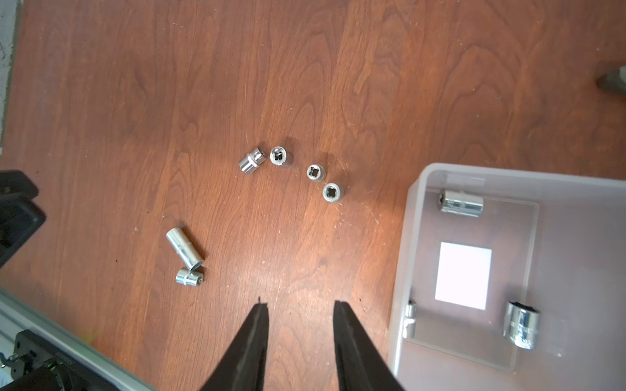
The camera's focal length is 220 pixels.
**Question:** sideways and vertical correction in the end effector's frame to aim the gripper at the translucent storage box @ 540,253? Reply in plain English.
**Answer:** To line the gripper up with the translucent storage box @ 540,253 in its own frame, it should move 18.0 centimeters right and 2.6 centimeters down.

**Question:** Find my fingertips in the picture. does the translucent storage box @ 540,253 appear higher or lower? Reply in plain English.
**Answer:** The translucent storage box @ 540,253 is higher in the picture.

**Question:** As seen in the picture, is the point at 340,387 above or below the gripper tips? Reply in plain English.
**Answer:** The point at 340,387 appears below the gripper tips in the picture.

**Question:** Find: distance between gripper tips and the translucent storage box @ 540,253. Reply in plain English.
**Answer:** The gap between the jaw tips and the translucent storage box @ 540,253 is about 19.4 centimeters.

